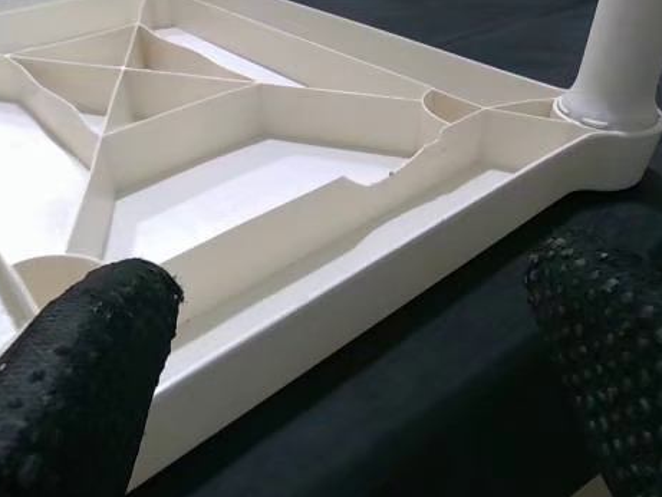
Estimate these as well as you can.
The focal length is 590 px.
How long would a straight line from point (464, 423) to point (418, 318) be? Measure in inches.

approximately 1.6 in

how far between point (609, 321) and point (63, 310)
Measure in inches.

approximately 2.8 in

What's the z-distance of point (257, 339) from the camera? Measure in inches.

approximately 6.3 in

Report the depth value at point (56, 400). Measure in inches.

approximately 2.4 in

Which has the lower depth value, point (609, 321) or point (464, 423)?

point (609, 321)

